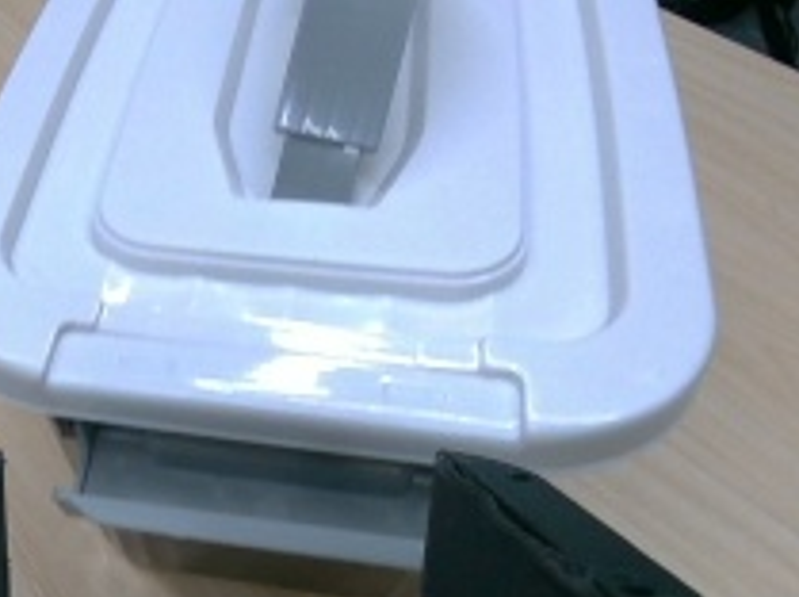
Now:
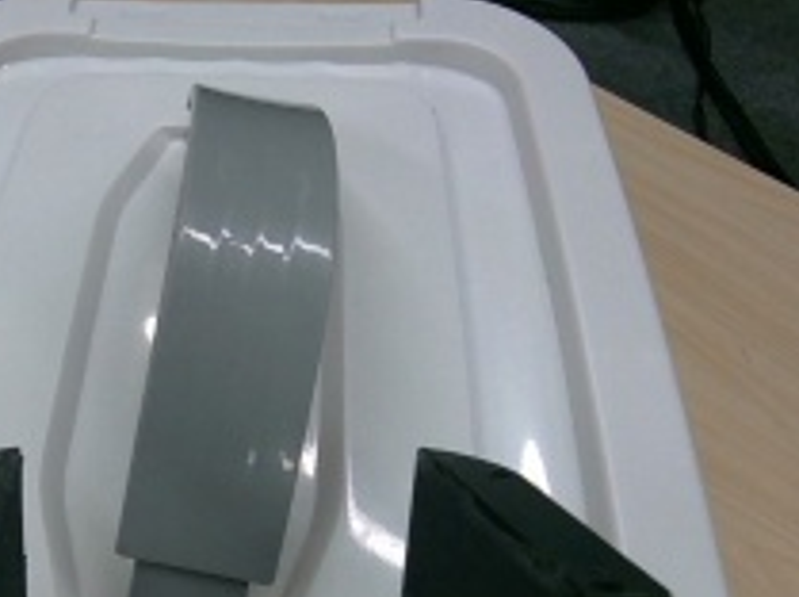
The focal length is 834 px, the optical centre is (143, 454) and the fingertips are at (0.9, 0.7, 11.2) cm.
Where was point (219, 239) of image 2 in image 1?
out of view
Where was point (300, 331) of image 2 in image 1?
[399, 6]
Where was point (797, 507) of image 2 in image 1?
out of view
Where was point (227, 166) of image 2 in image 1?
out of view
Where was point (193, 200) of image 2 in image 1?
out of view
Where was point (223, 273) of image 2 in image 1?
out of view
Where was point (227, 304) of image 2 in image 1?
out of view
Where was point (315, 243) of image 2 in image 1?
out of view
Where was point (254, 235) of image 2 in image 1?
out of view
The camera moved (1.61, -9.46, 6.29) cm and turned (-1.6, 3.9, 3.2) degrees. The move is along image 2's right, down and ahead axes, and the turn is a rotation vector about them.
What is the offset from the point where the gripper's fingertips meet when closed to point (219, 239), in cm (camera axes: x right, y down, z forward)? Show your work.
In image 1: out of view, so can't triangulate
Depth ≈ 12.9 cm
Right of the camera = (x - centre x) × depth / focal length = (219 - 143) × 12.9 / 834 = 1.2 cm
Down from the camera = (y - centre y) × depth / focal length = (239 - 454) × 12.9 / 834 = -3.3 cm
Offset = (right, down, depth) - fingertips = (1.2, -3.3, 12.9) - (0.9, 0.7, 11.2) = (0.3, -4.0, 1.7) cm
Is that point where the fingertips would close? no
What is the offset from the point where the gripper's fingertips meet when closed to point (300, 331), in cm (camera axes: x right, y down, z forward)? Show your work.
In image 1: (399, 6)
Lens distortion: small
Corrected for the turn = (399, 6) rotated by (1.6, -3.9, -3.2) degrees = (316, -28)
Parallax in y = -28 - 331 = -359 px
Pixels from centre = -28 - 454 = -482 px
Depth = (focal length × move down - pixels from centre × move ahead) / parallax = (834 × (-9.46) - (-482) × 6.29) / (-359) = (-7889.64 - (-3031.78)) / (-359) = -4857.86 / (-359) = 13.5 cm
Right of the camera = (x - centre x) × depth / focal length = (300 - 143) × 13.5 / 834 = 2.5 cm
Down from the camera = (y - centre y) × depth / focal length = (331 - 454) × 13.5 / 834 = -2.0 cm
Offset = (right, down, depth) - fingertips = (2.5, -2.0, 13.5) - (0.9, 0.7, 11.2) = (1.6, -2.7, 2.3) cm
Is that point where the fingertips would close? no
